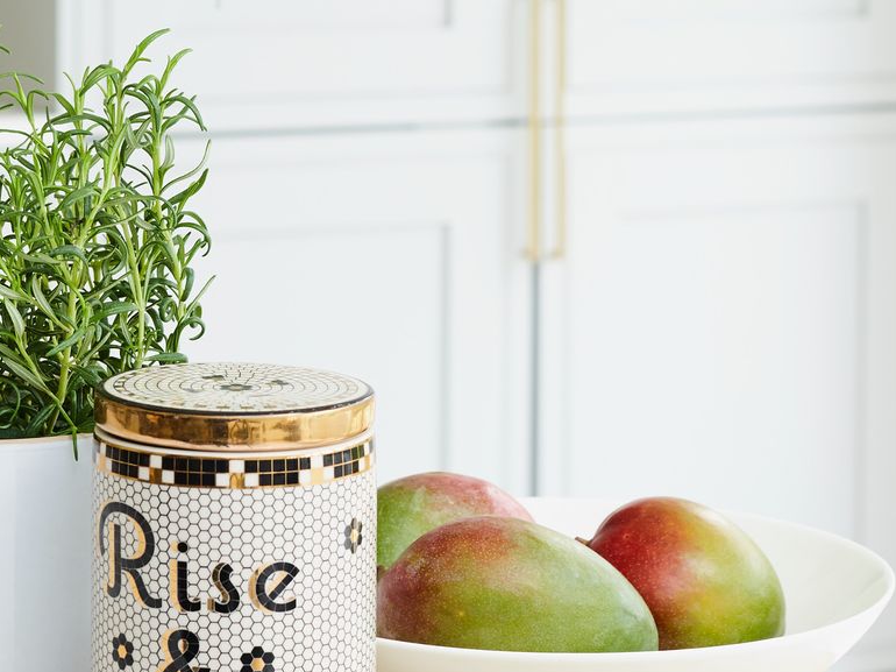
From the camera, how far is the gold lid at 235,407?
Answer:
105.4 cm
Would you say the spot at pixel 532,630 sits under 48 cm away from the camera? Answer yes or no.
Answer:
no
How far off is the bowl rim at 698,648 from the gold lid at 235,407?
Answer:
28.3 cm
